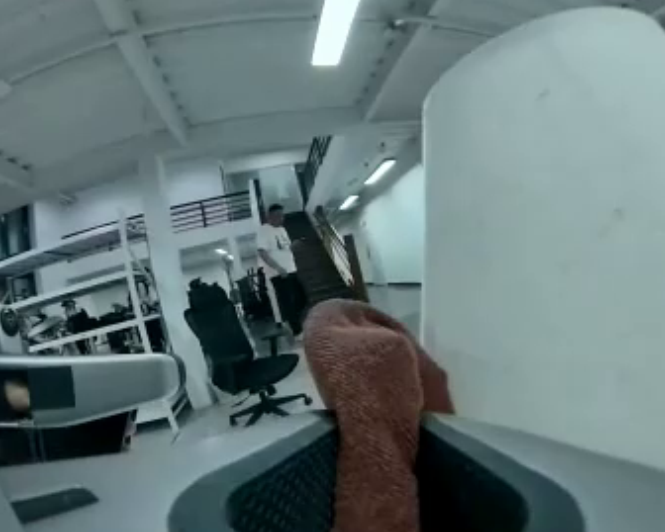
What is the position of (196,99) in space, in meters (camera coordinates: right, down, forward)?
(-1.310, -1.547, 2.559)

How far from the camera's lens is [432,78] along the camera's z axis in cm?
280.2

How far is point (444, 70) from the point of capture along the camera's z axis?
8.735 feet

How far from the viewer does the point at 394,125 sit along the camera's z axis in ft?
11.301

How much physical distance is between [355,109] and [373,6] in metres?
1.481

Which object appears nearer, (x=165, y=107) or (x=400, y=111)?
(x=165, y=107)

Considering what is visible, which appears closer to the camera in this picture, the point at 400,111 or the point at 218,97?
the point at 218,97

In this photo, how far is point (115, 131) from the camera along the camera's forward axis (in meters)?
2.611

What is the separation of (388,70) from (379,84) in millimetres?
242

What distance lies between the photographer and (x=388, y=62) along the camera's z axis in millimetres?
2363

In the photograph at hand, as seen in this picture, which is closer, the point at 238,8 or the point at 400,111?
the point at 238,8

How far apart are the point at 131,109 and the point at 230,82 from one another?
0.958 meters

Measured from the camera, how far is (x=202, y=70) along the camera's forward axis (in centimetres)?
218.5

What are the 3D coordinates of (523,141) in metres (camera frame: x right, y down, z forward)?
(0.068, -0.046, 0.090)

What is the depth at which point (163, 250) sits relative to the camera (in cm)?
283.9

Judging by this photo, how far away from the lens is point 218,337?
221.5 centimetres

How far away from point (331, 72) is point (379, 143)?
76.53 inches
